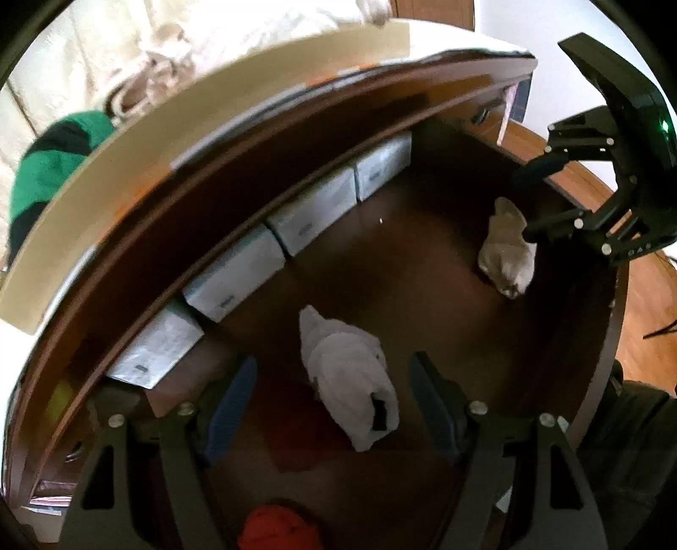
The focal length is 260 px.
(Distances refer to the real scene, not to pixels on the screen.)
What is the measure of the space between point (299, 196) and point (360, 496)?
23.3 cm

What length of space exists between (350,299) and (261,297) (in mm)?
79

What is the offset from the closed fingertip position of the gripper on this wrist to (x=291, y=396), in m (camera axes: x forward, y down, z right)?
(0.049, 0.045, -0.029)

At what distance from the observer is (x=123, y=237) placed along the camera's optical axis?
0.259 feet

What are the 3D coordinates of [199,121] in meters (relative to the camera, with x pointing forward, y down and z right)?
(0.080, -0.070, -0.054)

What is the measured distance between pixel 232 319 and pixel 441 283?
184 mm

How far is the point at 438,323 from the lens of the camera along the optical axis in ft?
0.620

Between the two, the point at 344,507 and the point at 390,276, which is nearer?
the point at 344,507

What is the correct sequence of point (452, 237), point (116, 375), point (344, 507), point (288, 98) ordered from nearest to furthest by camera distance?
point (288, 98)
point (344, 507)
point (116, 375)
point (452, 237)

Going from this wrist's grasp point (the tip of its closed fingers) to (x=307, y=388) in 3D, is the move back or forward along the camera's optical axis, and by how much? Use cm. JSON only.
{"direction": "forward", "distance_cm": 5.0}

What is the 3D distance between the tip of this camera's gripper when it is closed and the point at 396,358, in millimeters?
73

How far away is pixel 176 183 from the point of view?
3.32 inches

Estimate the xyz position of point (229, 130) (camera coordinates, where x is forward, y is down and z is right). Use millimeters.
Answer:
(87, -66, -42)

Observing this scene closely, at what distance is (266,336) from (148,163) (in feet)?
0.521

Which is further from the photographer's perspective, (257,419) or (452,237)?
(452,237)

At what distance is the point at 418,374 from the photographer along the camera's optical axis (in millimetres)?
100

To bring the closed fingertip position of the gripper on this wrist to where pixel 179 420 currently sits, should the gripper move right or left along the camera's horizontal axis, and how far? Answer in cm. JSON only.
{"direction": "left", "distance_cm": 4.8}

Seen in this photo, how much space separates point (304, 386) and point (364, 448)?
64mm

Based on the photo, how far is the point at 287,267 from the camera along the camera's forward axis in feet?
0.768

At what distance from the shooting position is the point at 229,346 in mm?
206

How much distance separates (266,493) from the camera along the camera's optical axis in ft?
0.473

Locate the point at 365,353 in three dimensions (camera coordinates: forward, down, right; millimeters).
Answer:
(131, 33, 18)

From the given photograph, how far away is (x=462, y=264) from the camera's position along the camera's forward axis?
20.9 centimetres

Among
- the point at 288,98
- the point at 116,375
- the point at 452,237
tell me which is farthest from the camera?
the point at 452,237

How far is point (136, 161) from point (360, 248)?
0.191 m

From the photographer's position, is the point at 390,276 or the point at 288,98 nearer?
the point at 288,98

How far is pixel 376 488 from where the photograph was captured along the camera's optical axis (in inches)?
5.44
